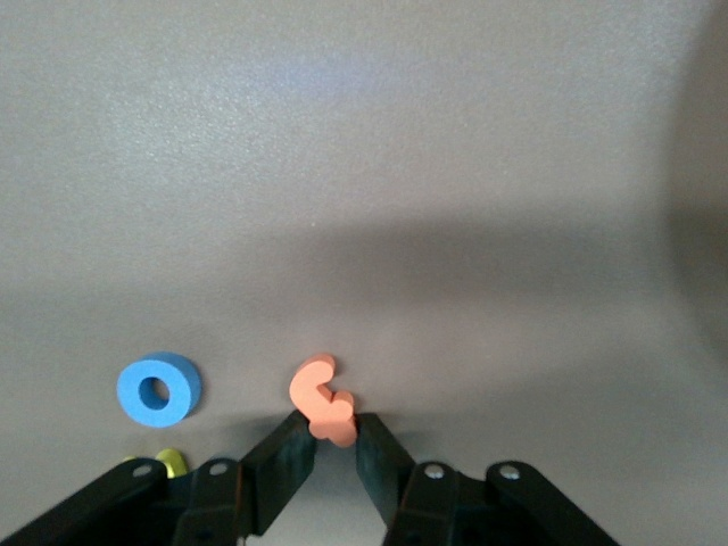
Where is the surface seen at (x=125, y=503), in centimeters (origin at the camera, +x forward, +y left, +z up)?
(9.8, 5.4, -5.2)

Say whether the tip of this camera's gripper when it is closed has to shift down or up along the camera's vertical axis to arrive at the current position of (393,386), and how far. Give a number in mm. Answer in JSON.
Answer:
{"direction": "up", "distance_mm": 22}

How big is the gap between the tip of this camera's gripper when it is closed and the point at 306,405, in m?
0.03

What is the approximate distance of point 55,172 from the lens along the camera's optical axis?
0.464ft

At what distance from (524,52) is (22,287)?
180mm

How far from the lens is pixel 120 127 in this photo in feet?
0.45

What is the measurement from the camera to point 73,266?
14.7cm

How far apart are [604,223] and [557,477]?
89mm

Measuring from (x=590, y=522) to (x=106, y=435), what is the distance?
0.512ft

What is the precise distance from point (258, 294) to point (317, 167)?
45 millimetres

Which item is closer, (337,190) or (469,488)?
(469,488)

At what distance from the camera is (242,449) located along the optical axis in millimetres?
156

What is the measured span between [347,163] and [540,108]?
2.38 inches

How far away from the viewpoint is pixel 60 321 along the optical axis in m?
0.15

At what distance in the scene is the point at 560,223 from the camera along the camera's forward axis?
13.7 cm

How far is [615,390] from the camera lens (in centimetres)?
14.6

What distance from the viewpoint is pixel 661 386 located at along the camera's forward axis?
0.477ft

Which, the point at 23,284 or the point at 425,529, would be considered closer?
the point at 425,529

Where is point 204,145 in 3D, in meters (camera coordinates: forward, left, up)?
(0.138, 0.051, 0.041)

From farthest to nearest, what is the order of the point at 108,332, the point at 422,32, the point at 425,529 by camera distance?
the point at 108,332 → the point at 422,32 → the point at 425,529

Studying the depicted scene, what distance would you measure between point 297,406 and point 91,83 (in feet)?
0.40

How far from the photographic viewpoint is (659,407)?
5.78 inches

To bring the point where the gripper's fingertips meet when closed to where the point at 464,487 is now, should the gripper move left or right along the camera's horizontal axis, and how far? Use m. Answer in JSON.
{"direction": "right", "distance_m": 0.035}

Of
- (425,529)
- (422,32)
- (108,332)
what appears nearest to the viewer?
(425,529)

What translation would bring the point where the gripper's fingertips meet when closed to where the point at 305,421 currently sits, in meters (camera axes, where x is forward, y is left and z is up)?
(-0.015, 0.010, 0.010)

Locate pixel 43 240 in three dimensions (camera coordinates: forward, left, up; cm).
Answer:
(14.6, 10.8, 1.1)
